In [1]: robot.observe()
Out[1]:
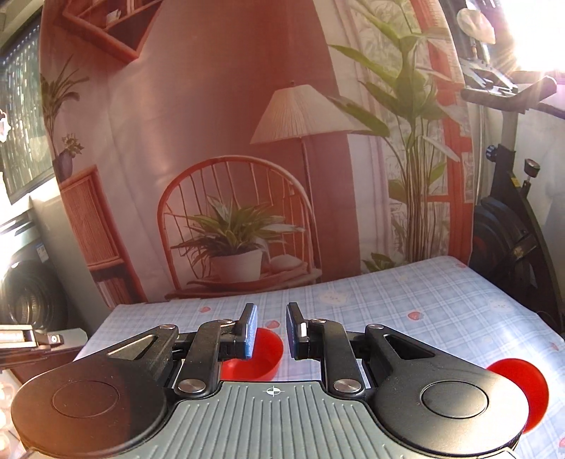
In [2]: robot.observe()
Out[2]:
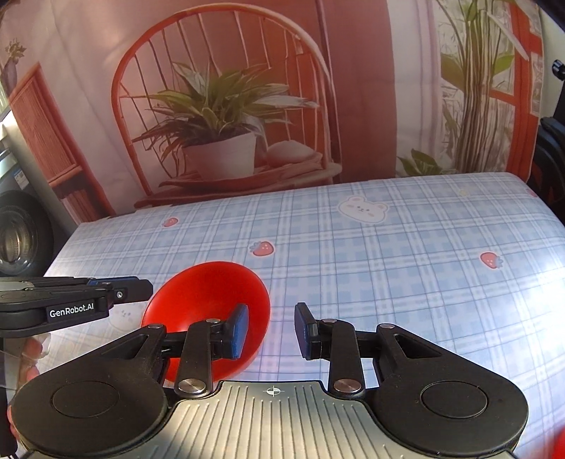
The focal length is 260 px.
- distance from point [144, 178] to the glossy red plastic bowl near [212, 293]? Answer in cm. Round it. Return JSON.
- {"value_cm": 41}
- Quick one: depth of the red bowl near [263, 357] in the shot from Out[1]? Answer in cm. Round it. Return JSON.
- {"value_cm": 41}
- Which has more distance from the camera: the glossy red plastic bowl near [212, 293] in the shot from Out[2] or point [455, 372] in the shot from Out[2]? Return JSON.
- {"value": "glossy red plastic bowl near [212, 293] in the shot from Out[2]"}
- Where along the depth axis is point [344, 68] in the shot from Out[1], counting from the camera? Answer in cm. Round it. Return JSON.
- {"value_cm": 51}
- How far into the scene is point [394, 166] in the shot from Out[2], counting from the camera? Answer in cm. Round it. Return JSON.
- {"value_cm": 48}
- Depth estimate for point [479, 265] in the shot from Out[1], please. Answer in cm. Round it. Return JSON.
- {"value_cm": 72}
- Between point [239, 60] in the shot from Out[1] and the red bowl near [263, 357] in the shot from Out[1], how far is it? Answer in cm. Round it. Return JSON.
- {"value_cm": 63}
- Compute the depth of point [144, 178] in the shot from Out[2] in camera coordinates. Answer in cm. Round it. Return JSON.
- {"value_cm": 53}
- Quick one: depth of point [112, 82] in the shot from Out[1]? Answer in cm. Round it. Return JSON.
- {"value_cm": 51}
